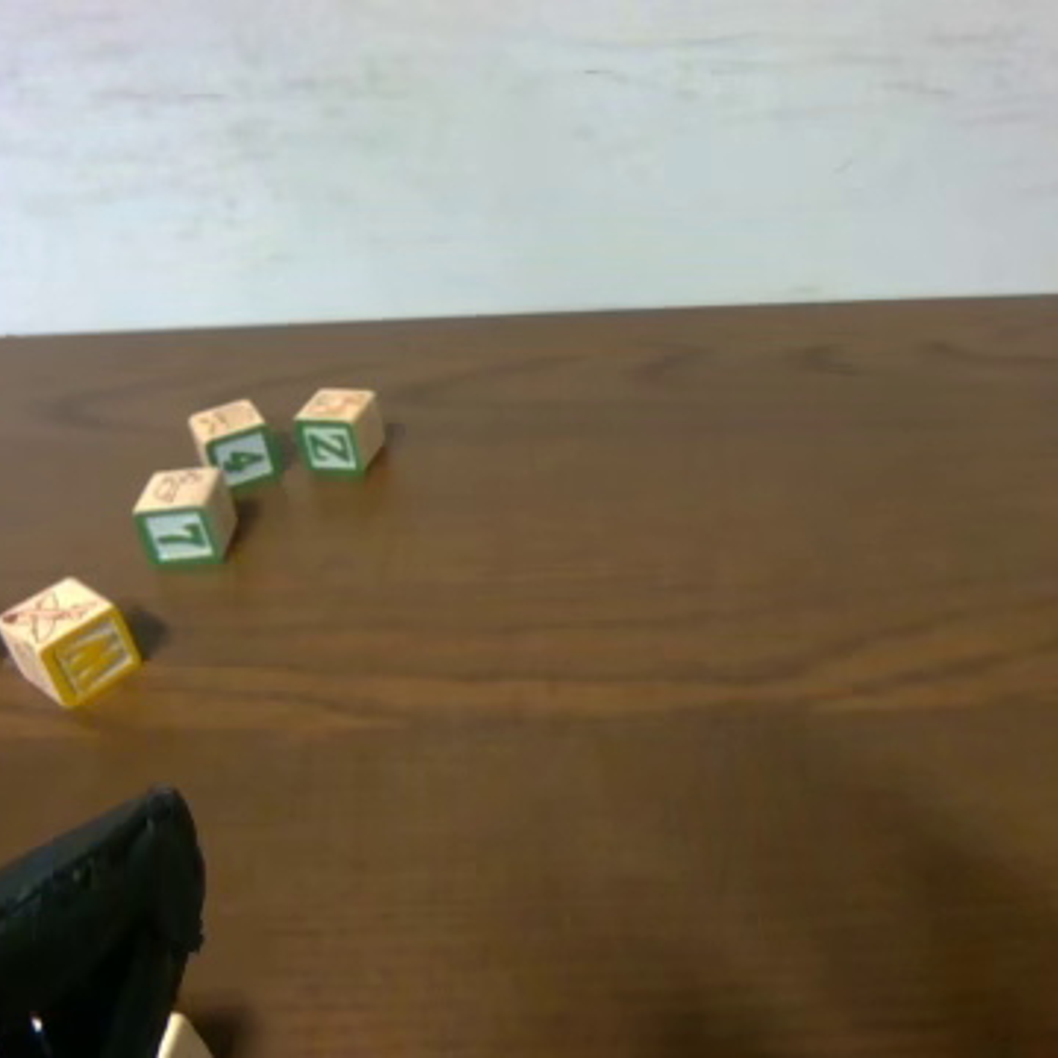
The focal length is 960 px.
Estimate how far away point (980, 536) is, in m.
0.404
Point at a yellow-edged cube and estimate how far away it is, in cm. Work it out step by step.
Position in the image: (72, 639)
Edges: (40, 592), (99, 691)
Size in pixels = √((99 - 40)² + (691 - 592)²) = 115 px
Physical size ≈ 4.1 cm
Distance from the camera = focal length · physical size / size in pixels = 960 · 4.1 / 115 = 34.2 cm
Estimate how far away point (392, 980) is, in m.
0.253
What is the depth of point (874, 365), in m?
0.536
